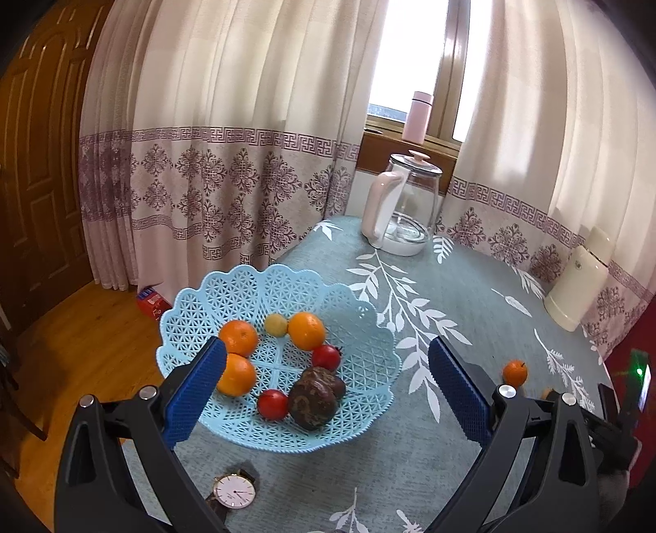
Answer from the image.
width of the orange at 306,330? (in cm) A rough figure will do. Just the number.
4
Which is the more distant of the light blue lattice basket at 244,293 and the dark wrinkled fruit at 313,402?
light blue lattice basket
